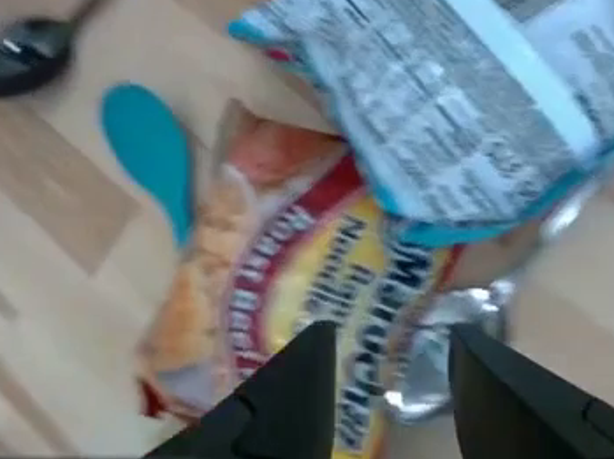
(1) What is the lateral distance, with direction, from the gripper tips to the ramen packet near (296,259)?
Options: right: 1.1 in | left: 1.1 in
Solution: left: 1.1 in
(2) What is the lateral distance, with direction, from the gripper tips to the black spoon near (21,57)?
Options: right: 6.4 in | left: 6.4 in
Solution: left: 6.4 in
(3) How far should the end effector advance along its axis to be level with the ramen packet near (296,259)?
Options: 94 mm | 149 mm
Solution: 94 mm
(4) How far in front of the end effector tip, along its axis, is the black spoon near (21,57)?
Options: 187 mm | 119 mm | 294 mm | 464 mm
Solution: 187 mm
